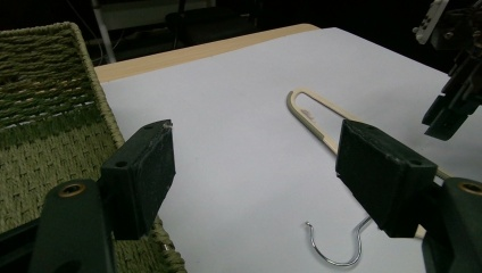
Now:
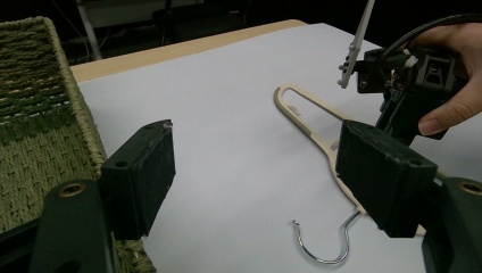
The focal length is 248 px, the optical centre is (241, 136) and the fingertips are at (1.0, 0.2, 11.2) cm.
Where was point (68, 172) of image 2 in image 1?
[89, 170]
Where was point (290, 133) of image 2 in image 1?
[302, 137]
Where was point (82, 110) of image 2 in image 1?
[110, 112]
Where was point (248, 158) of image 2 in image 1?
[260, 160]
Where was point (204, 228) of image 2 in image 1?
[217, 226]
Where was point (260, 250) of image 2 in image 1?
[273, 250]
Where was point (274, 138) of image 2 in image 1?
[286, 141]
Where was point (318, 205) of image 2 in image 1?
[331, 208]
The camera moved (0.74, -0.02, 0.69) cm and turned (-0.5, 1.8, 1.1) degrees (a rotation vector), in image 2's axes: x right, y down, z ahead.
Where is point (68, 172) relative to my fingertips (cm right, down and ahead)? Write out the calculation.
Same point in image 1: (89, 170)
Lens distortion: small
Corrected for the turn = (89, 170) rotated by (0.5, -1.8, -1.1) degrees = (79, 171)
Parallax in x = 79 − 68 = 11 px
Pixels from centre = 79 − 241 = -162 px
Depth = (focal length × move right − pixels from centre × move ahead) / parallax = (248 × 0.74 − (-162) × 0.69) / 11 = (183.52 − (-111.78)) / 11 = 295.3 / 11 = 26.8 cm
Right of the camera = (x − centre x) × depth / focal length = (68 − 241) × 26.8 / 248 = -18.7 cm
Down from the camera = (y − centre y) × depth / focal length = (172 − 136) × 26.8 / 248 = 3.9 cm
Offset = (right, down, depth) − fingertips = (-18.7, 3.9, 26.8) − (1.0, 0.2, 11.2) = (-19.7, 3.7, 15.6) cm
Is that point where the fingertips would close? no
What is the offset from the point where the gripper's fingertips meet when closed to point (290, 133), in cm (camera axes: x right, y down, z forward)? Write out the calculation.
Same point in image 1: (302, 137)
Lens distortion: small
Corrected for the turn = (302, 137) rotated by (0.5, -1.8, -1.1) degrees = (294, 134)
Parallax in x = 294 − 290 = 4 px, too small to triangulate
Depth by eye ≈ 34.3 cm
Right of the camera = (x − centre x) × depth / focal length = (290 − 241) × 34.3 / 248 = 6.8 cm
Down from the camera = (y − centre y) × depth / focal length = (133 − 136) × 34.3 / 248 = -0.4 cm
Offset = (right, down, depth) − fingertips = (6.8, -0.4, 34.3) − (1.0, 0.2, 11.2) = (5.8, -0.6, 23.1) cm
Is that point where the fingertips would close? no
